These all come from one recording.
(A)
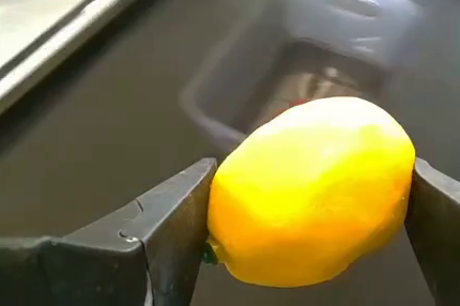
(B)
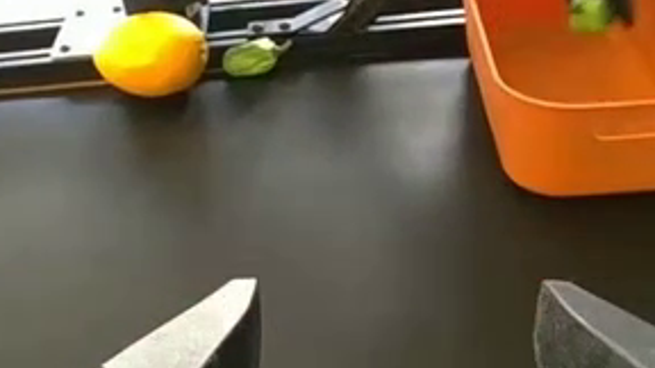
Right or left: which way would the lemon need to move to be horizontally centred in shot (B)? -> Right
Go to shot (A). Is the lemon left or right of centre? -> Right
